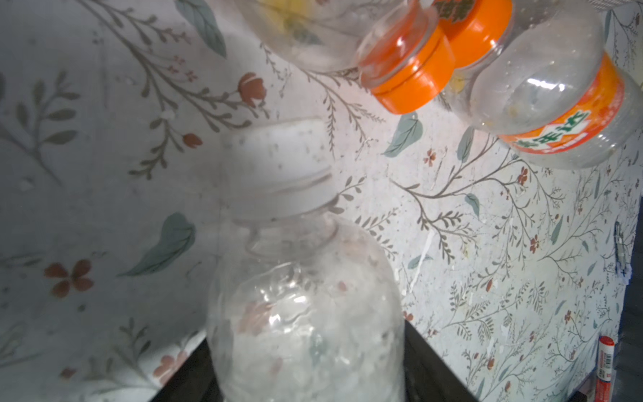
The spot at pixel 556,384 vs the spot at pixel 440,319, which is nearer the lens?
The spot at pixel 440,319
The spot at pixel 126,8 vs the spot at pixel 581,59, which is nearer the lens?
The spot at pixel 126,8
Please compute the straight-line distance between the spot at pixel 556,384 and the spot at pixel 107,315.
~509 mm
